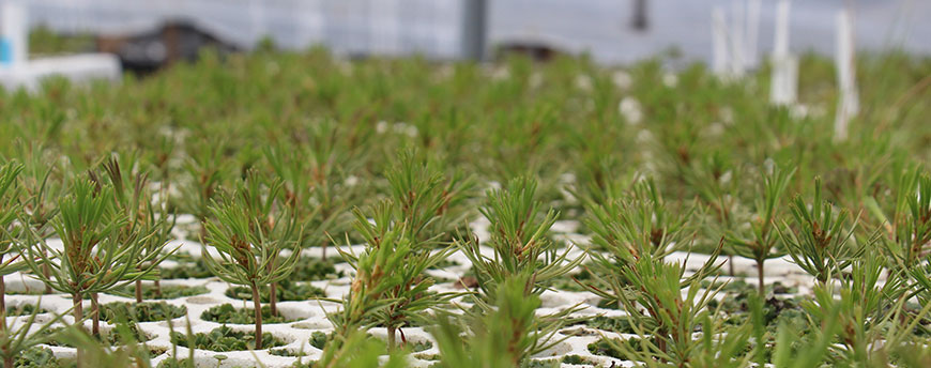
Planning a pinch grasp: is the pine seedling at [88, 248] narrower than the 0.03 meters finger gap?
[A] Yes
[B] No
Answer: B
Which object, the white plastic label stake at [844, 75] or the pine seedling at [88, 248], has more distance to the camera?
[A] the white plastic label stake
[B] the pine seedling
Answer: A
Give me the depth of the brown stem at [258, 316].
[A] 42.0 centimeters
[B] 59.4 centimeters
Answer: B
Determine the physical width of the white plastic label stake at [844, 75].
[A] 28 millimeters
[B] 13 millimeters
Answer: B
